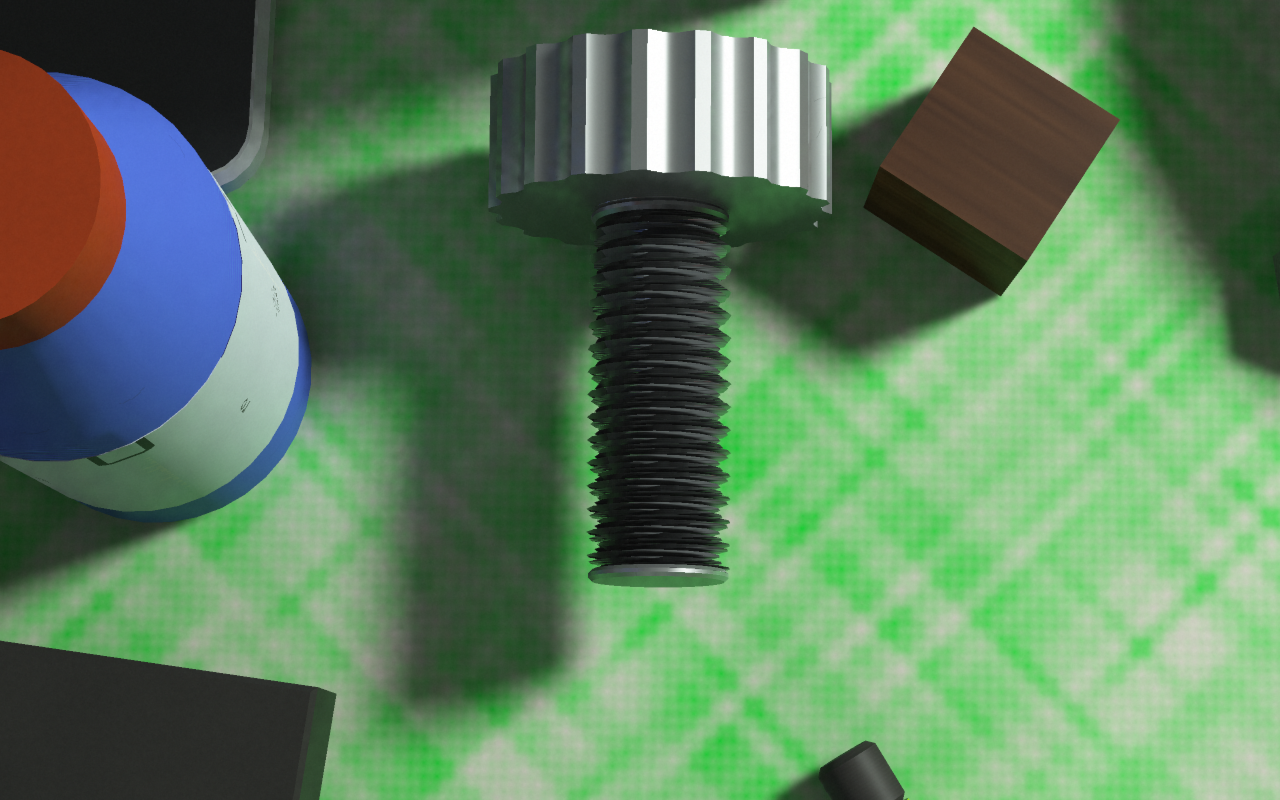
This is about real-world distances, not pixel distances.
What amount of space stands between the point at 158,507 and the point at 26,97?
0.100 meters

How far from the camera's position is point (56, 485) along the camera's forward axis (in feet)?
1.048

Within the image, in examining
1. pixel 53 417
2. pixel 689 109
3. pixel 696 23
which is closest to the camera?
pixel 53 417

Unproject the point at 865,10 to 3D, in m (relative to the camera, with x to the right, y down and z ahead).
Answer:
(0.034, -0.059, 0.371)

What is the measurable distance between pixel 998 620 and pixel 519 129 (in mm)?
100

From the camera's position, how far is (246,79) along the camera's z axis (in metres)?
0.360

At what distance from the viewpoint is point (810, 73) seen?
1.097 ft

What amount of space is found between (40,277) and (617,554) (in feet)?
0.342

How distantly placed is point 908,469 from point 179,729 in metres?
0.111

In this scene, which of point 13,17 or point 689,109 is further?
point 13,17

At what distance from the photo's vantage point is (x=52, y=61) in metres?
0.361

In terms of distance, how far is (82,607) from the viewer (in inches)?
14.01

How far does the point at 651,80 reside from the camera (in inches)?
12.59

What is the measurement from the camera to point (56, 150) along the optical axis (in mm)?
251

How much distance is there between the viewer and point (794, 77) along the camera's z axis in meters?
0.328

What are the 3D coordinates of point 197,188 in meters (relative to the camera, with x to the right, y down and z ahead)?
(-0.051, -0.024, 0.282)

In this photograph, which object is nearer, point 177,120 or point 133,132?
point 133,132
